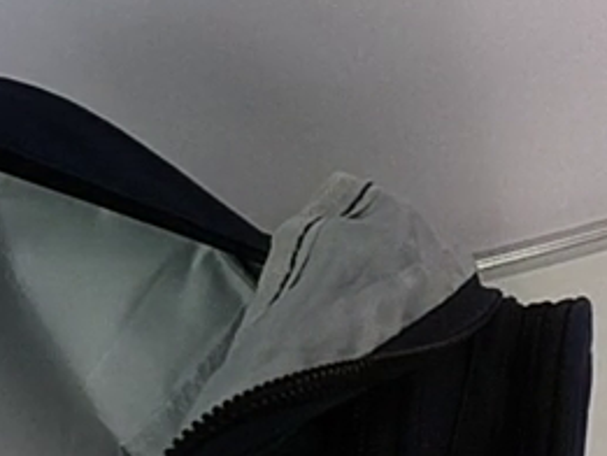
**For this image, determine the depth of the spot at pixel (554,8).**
54.4 centimeters.

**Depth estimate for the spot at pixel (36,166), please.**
25.6 centimeters.

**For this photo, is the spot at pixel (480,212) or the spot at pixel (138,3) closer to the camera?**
The spot at pixel (138,3).

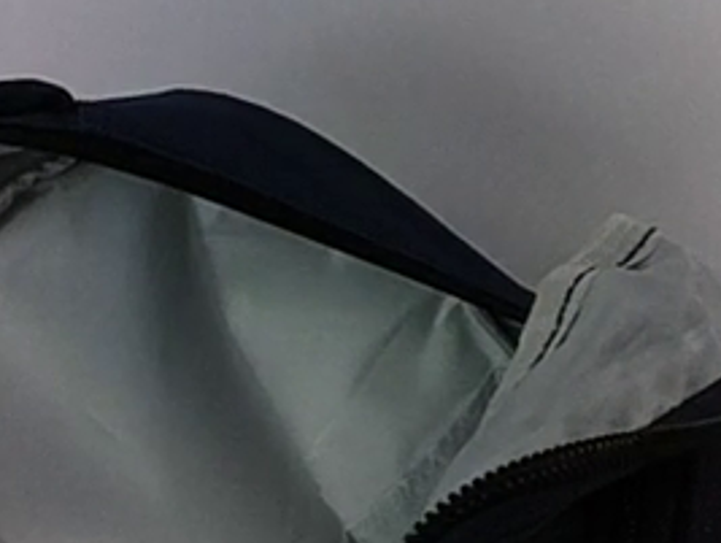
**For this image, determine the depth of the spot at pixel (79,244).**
28.4 centimeters.

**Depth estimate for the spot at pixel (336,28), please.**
56.0 centimeters.

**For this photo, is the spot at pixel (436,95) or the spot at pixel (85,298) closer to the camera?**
The spot at pixel (85,298).

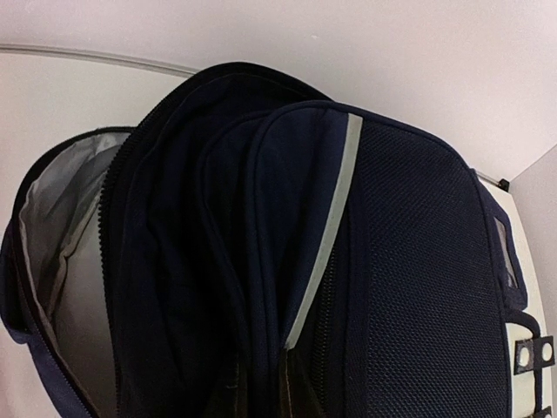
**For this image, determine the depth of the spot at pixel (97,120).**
29.1 centimeters.

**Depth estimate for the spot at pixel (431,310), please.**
12.5 centimeters.

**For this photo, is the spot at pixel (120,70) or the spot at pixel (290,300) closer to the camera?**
The spot at pixel (290,300).

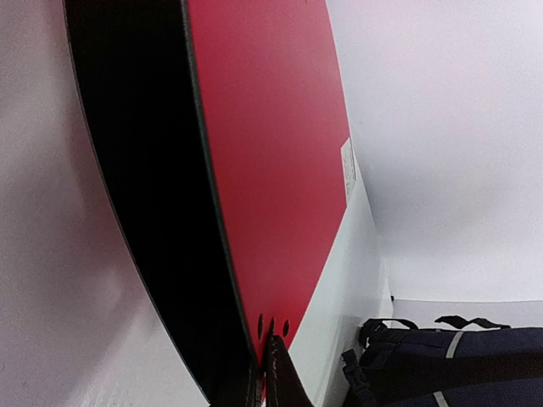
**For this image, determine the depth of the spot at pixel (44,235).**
8.3 centimeters.

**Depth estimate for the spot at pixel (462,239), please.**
56.4 centimeters.

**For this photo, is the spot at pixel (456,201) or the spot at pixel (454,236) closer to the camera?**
The spot at pixel (456,201).

